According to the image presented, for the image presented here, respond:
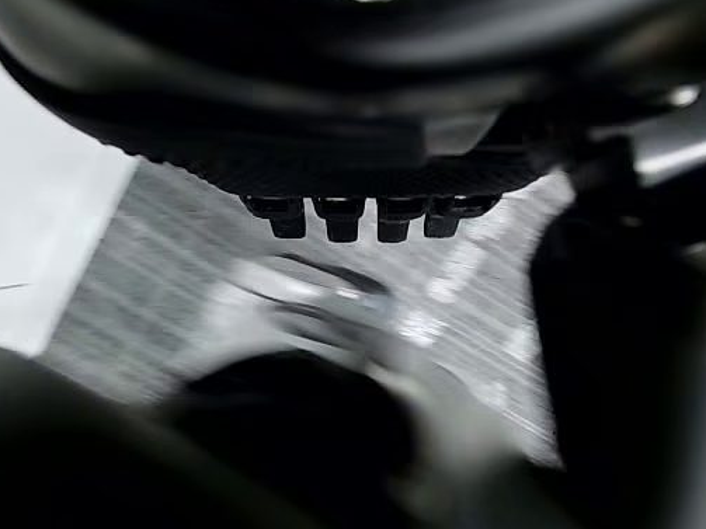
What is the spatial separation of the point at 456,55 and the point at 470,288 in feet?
2.17

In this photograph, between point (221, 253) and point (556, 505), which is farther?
point (221, 253)

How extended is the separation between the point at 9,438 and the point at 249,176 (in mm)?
59

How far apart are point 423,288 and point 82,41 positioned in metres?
0.65

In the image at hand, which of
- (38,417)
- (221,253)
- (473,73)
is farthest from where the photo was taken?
(221,253)

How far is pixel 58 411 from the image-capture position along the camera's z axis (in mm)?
74

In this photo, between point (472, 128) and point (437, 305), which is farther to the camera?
point (437, 305)

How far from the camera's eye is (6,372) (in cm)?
7.7

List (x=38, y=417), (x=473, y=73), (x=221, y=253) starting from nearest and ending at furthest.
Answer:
(x=473, y=73) → (x=38, y=417) → (x=221, y=253)

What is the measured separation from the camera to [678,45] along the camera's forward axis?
43 millimetres

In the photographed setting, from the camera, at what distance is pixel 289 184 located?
0.266 ft

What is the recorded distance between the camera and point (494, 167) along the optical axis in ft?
0.21

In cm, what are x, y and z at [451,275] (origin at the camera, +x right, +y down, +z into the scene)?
(15.9, 1.8, 67.4)

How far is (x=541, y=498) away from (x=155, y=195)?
2.262 ft

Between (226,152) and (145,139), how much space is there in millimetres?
11

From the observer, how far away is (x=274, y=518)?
7.3 centimetres

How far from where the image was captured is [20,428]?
68mm

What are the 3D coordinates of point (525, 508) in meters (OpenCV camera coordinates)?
(0.026, 0.037, 0.060)

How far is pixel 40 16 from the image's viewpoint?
0.05 metres

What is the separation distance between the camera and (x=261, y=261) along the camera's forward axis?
65.6 cm

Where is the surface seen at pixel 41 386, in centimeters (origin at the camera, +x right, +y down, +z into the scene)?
(-5.9, 2.3, 7.8)

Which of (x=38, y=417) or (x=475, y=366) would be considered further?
(x=475, y=366)
